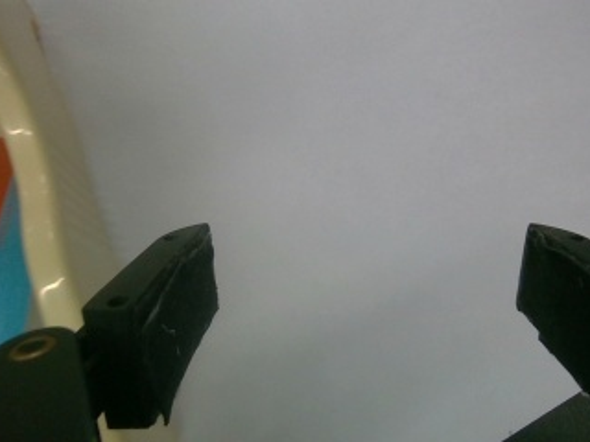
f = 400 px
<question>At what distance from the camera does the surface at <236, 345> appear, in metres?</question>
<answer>About 0.281 m.</answer>
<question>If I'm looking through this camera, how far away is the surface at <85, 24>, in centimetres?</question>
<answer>About 29.9 cm.</answer>
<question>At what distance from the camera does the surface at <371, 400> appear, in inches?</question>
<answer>About 11.5 in.</answer>
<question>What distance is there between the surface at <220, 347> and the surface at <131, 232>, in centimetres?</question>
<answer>About 9.9 cm.</answer>
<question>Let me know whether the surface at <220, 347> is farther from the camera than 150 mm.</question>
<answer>Yes.</answer>
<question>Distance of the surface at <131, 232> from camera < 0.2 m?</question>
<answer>No.</answer>
